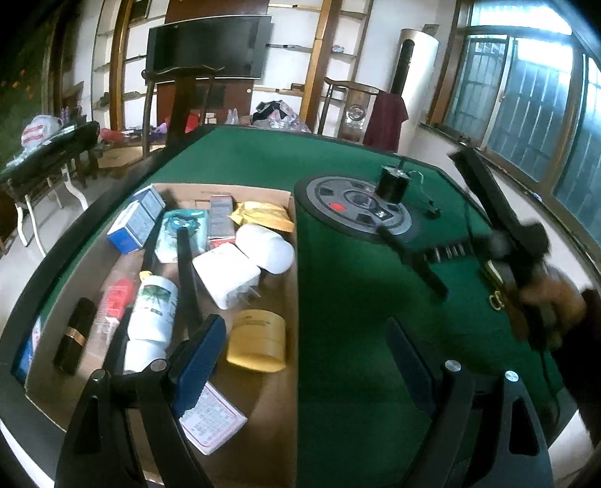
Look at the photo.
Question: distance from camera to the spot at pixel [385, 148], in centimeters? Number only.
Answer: 122.2

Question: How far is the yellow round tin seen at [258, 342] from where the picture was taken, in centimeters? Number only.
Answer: 13.8

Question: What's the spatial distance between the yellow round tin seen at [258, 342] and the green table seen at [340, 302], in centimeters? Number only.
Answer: 10.5

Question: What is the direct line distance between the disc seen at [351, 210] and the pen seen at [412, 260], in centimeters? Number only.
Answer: 13.0

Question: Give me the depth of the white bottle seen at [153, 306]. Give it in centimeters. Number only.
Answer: 13.8

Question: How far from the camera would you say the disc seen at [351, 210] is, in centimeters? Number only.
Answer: 35.9

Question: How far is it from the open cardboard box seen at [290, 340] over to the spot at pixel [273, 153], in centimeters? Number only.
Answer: 45.8

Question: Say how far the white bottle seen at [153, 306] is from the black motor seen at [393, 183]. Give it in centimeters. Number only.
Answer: 40.5

